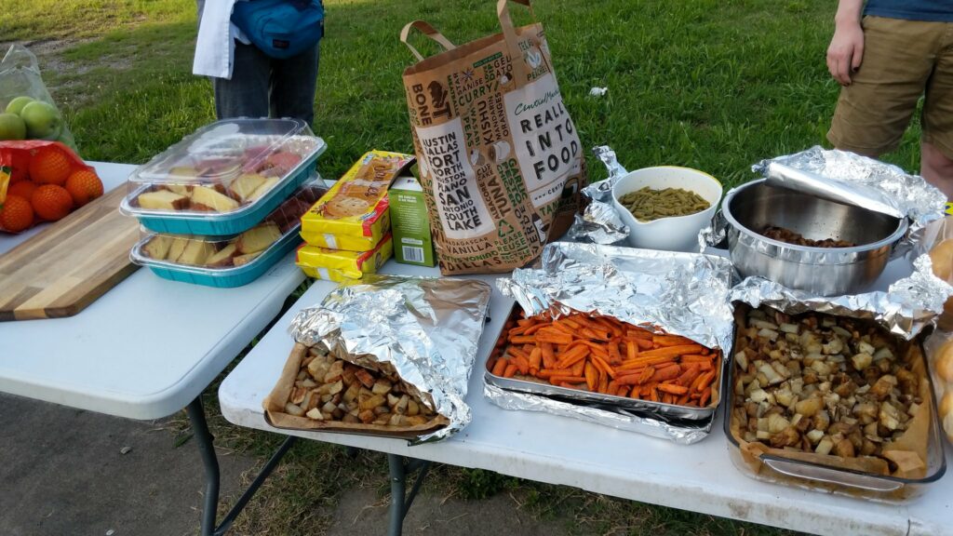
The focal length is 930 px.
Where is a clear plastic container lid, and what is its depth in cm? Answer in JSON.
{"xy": [221, 167], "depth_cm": 160.5}
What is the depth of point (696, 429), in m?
1.169
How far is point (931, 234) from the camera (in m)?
1.387
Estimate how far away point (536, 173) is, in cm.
151.1
